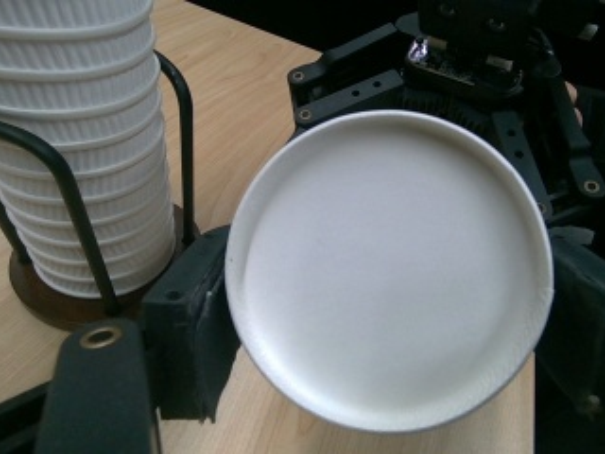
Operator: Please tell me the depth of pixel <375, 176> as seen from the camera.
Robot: 8 centimetres
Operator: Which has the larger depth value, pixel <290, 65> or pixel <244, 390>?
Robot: Pixel <290, 65>
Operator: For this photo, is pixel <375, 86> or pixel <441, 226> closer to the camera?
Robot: Pixel <441, 226>
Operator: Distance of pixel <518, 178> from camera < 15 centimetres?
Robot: Yes
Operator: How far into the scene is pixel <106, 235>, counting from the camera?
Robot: 21 centimetres
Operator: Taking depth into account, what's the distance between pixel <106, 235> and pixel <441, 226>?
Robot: 18 centimetres
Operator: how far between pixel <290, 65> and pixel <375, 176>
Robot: 47 centimetres
